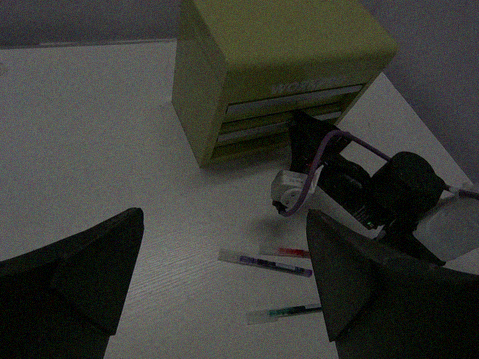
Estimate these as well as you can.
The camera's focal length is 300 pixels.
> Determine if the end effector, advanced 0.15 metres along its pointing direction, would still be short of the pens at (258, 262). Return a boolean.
false
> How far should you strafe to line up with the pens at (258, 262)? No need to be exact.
0.04 metres right
